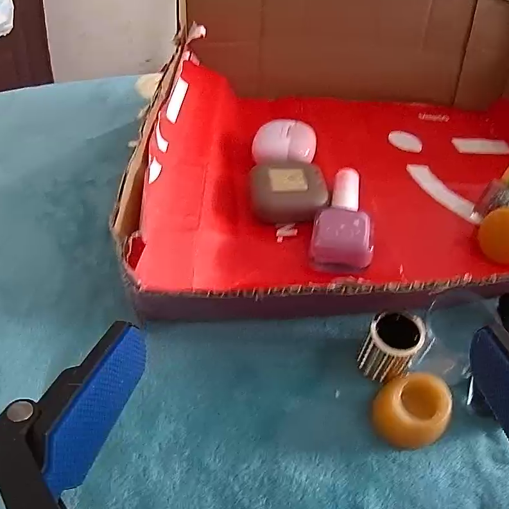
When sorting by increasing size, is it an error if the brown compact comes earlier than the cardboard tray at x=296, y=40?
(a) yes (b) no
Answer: (b) no
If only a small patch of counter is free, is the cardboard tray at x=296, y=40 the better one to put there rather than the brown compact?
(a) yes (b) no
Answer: (b) no
